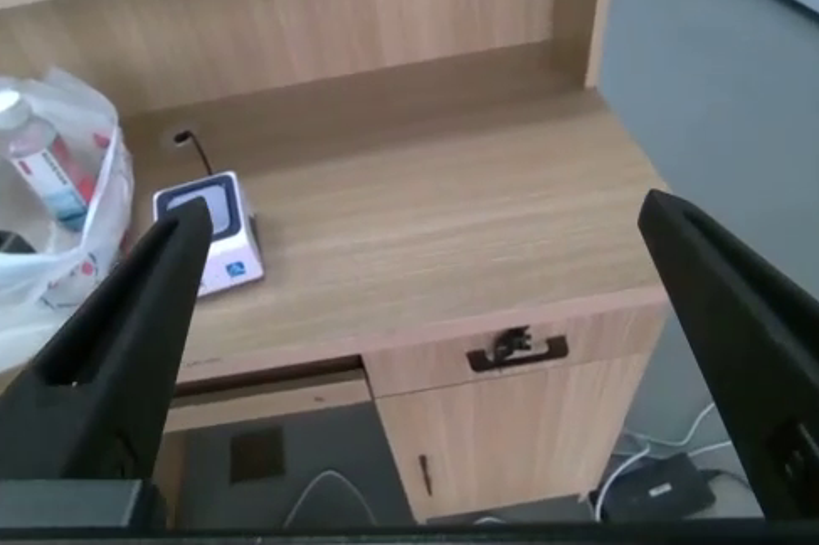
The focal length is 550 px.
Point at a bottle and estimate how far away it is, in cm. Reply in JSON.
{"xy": [63, 182], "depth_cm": 58.6}
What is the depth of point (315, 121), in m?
0.74
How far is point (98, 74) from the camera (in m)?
0.72
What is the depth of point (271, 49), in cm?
72.8
